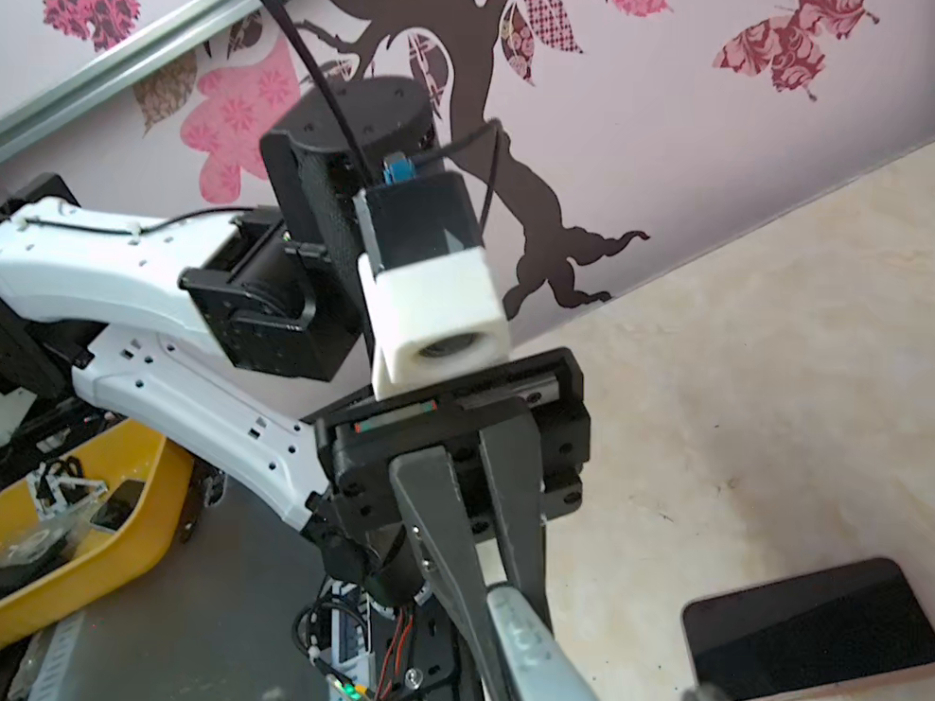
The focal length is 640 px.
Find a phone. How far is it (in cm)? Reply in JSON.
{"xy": [837, 624], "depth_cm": 41.2}
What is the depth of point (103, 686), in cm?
64.9
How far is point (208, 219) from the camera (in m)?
0.376
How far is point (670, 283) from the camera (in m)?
0.742
